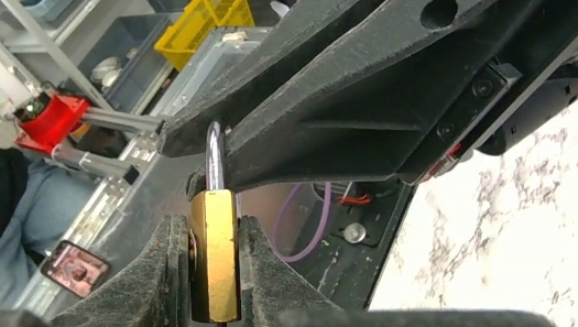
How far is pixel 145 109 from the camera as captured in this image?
7.724 ft

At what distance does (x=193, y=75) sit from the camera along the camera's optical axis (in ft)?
3.41

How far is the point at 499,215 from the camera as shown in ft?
2.03

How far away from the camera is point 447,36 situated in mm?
132

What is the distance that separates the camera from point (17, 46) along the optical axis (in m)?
2.07

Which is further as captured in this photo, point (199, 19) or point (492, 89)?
point (199, 19)

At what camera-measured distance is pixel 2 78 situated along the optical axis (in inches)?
38.92

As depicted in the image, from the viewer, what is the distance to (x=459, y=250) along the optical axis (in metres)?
0.61

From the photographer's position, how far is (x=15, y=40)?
2.07m

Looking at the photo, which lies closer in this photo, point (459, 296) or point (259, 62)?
point (259, 62)

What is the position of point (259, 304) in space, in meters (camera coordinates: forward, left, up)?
(0.078, 0.005, -0.023)

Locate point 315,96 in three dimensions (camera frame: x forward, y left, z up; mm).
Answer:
(128, -7, 18)

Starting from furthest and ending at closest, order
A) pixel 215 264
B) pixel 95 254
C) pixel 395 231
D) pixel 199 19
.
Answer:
pixel 199 19
pixel 95 254
pixel 395 231
pixel 215 264

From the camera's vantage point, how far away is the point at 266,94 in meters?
0.14

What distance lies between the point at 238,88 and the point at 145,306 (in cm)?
8.0

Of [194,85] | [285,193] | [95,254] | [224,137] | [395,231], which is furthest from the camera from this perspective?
[194,85]

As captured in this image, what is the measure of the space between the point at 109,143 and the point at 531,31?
37.74 inches

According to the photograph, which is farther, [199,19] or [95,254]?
[199,19]

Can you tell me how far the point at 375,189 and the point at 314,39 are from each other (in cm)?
57.3

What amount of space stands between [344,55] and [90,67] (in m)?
2.68

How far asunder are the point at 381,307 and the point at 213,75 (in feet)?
1.99

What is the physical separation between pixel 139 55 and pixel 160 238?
238.4 cm

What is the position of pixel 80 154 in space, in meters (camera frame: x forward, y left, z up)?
(0.971, 0.441, 0.019)
